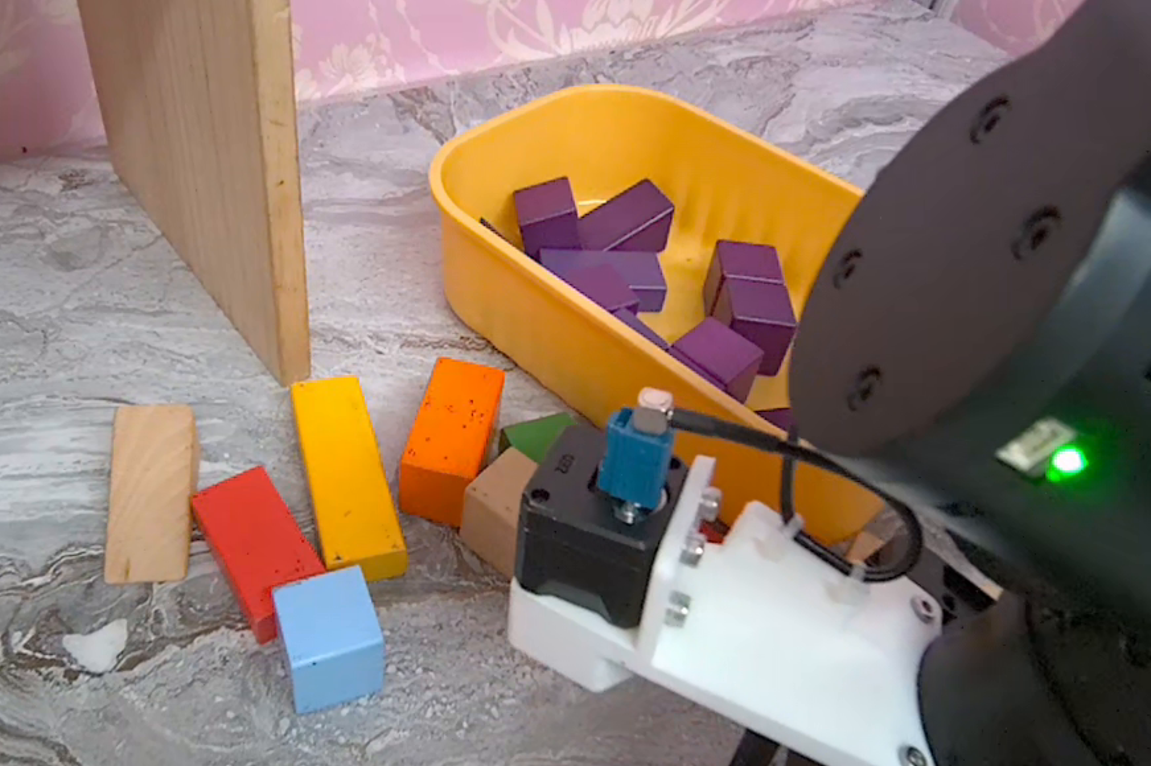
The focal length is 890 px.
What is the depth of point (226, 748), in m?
0.286
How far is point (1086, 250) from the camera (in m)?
0.093
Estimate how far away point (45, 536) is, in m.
0.335
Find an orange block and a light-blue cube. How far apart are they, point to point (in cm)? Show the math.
Orange block: pixel (457, 414), depth ≈ 35.1 cm
Light-blue cube: pixel (325, 606), depth ≈ 28.9 cm
Gap across the image ≈ 7.3 cm
Depth gap = 35.1 - 28.9 = 6.2 cm
Total distance = √(gap across the image² + depth gap²) = √(7.3² + 6.2²) = 9.6 cm
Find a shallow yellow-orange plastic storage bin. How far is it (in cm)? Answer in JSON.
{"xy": [616, 139], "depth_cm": 47.9}
